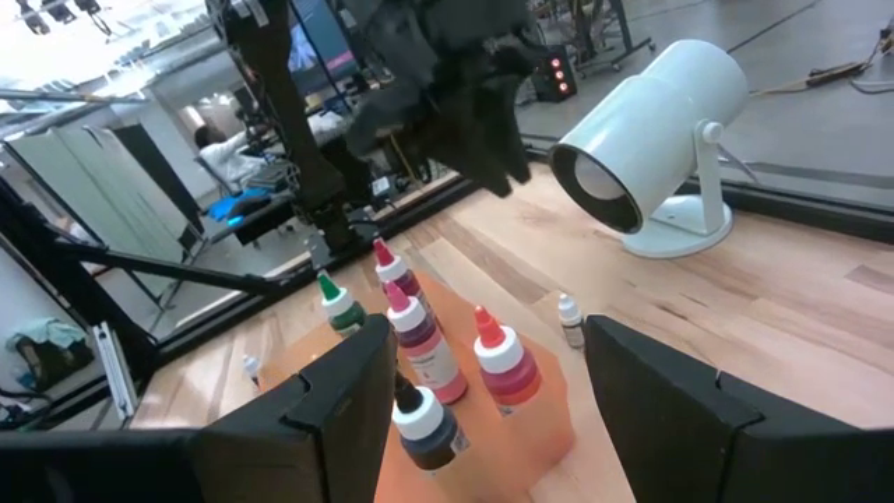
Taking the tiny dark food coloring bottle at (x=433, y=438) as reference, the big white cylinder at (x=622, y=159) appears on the right side in the photo.
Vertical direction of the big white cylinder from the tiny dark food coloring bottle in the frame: up
